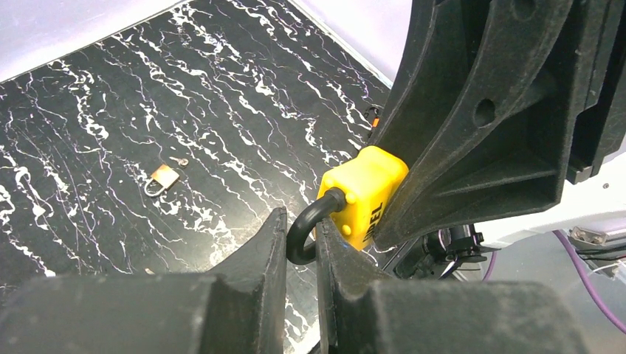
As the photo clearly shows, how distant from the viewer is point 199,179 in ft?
1.842

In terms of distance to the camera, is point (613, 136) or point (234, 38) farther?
point (234, 38)

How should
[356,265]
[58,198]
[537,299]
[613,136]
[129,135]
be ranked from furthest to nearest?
[129,135] → [58,198] → [613,136] → [356,265] → [537,299]

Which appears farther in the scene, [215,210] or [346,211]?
[215,210]

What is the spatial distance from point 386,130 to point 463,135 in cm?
4.4

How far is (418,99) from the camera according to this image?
14.4 cm

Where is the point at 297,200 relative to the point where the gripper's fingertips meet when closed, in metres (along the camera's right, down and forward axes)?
(-0.015, 0.019, 0.433)

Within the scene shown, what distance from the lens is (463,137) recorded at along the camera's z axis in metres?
0.112

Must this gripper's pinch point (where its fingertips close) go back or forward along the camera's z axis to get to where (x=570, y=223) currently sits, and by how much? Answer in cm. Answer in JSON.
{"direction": "forward", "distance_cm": 22.0}

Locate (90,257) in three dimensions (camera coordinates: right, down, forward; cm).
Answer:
(-32.9, 11.7, 47.9)

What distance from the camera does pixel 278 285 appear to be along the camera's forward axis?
0.088 meters

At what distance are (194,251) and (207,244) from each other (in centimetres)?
2.2

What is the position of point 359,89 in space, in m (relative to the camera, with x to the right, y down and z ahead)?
(0.117, -0.204, 0.719)

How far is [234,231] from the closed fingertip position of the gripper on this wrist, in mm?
412

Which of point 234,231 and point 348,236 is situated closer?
point 348,236

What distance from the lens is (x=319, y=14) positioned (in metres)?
0.793

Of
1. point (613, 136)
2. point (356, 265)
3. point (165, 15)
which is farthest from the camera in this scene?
point (165, 15)

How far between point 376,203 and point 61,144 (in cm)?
60.5

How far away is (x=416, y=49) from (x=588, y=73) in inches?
2.46

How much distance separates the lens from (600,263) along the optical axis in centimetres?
65.3

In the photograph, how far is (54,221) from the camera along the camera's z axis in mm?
488

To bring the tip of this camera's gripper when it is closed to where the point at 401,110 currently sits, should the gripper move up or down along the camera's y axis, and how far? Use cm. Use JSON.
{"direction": "up", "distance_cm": 5.0}

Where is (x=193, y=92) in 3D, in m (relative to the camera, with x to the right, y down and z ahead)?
(-0.225, -0.174, 0.631)

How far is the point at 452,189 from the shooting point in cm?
13.3

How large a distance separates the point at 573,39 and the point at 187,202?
1.765 ft

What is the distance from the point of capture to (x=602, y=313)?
2.010 ft

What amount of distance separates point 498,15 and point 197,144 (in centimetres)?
56.0
